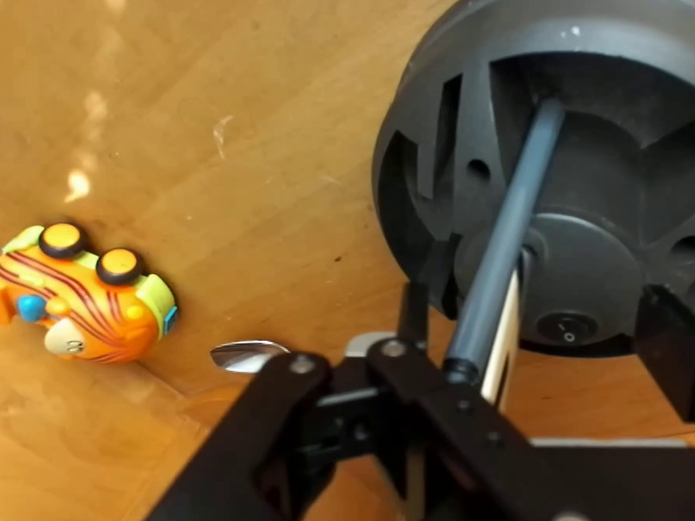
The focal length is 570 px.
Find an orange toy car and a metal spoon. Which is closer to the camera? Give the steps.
Orange toy car: pixel (81, 306), depth: about 39.1 cm
Metal spoon: pixel (246, 355), depth: about 45.1 cm
Compare the depths: 39.1 < 45.1
Closer: orange toy car
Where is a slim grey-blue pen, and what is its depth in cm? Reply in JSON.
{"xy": [509, 232], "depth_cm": 16.8}
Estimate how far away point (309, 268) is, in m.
0.38
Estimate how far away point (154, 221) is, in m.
0.39
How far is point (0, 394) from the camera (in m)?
0.46
